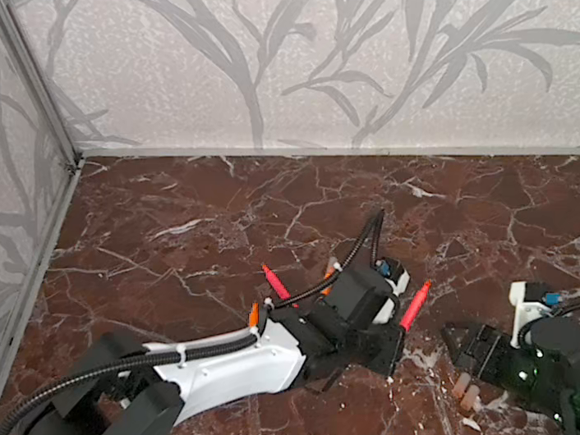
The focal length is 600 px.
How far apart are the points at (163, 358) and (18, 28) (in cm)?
77.7
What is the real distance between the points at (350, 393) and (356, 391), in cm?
1.1
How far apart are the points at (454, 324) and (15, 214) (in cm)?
80.1
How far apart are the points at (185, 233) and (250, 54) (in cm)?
34.9
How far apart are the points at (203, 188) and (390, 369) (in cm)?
58.0
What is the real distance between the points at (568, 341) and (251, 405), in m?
0.477
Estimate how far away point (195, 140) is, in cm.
126.6
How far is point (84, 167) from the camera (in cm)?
123.1
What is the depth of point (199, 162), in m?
1.230
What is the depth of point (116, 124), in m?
1.220
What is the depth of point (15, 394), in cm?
91.7
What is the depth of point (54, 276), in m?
1.053
